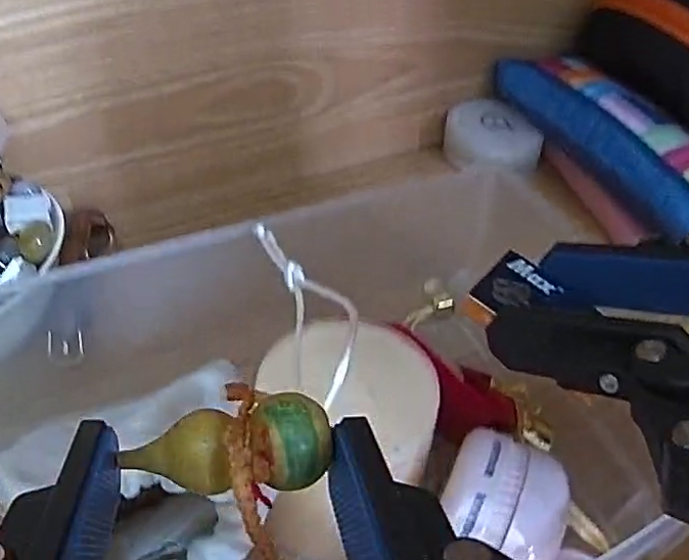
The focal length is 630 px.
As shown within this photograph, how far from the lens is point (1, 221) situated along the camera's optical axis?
0.776 ft

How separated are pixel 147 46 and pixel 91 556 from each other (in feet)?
0.846

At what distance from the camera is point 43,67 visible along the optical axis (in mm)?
261

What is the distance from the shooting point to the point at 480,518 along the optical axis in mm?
155

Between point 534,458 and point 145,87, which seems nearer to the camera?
point 534,458

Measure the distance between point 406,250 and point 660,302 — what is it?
124 mm

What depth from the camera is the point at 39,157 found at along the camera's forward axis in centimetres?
28.5

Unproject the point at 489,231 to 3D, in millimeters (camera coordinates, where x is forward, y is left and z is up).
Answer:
(274, -65, 21)

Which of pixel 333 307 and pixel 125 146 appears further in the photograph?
pixel 125 146

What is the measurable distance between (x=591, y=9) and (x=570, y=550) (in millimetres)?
379

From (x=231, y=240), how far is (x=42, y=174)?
14.2 centimetres

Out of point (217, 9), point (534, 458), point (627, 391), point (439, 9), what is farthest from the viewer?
point (439, 9)

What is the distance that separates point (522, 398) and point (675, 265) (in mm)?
106

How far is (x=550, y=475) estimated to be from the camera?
0.167 m

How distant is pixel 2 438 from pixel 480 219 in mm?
225

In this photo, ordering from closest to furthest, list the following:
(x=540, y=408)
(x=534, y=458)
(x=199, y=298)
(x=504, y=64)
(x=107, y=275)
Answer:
(x=534, y=458) → (x=107, y=275) → (x=199, y=298) → (x=540, y=408) → (x=504, y=64)

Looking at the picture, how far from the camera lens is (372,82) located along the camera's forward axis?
14.23 inches

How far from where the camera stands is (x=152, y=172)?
32.4 centimetres

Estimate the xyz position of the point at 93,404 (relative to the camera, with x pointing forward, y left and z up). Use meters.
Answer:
(0.242, 0.103, -0.052)

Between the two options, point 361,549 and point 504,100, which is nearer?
point 361,549

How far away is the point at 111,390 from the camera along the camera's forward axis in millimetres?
247

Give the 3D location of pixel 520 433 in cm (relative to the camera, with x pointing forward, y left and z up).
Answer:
(21.4, -6.4, -5.4)

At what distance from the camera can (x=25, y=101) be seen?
0.870ft
